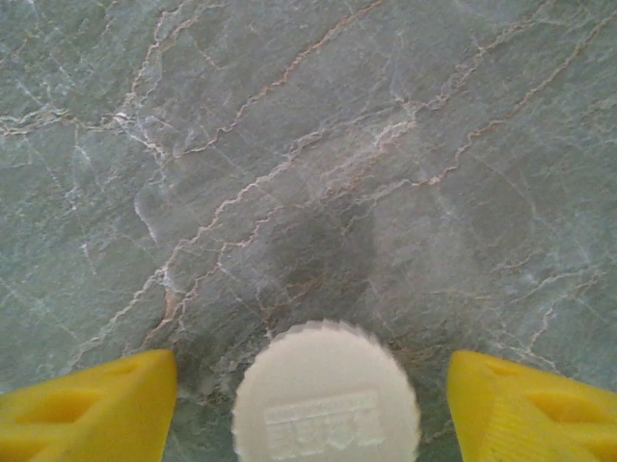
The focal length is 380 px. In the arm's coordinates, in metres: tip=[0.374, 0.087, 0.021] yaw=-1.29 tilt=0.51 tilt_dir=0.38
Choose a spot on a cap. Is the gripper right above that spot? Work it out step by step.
Cap: at (327, 405)
Where the gripper would land: (313, 369)
Error right in the image ~ 0.003 m
Error up in the image ~ -0.003 m
Image right, in the arm's axes = (cos(yaw), sin(yaw)) = (cos(-1.29), sin(-1.29)) = (0.277, -0.961)
Image up, in the arm's axes = (-sin(yaw), cos(yaw)) = (0.961, 0.277)
Move = error right * image right + error up * image up = 0.003 * (0.277, -0.961) + (-0.003) * (0.961, 0.277) = (-0.002, -0.004) m
New position = tip + move = (0.374, 0.087) + (-0.002, -0.004) = (0.372, 0.083) m
Distance to move = sqrt((-0.002)**2 + (-0.004)**2) = 0.004 m
Lined up (within 0.02 m)? 0.004 < 0.02, so yes
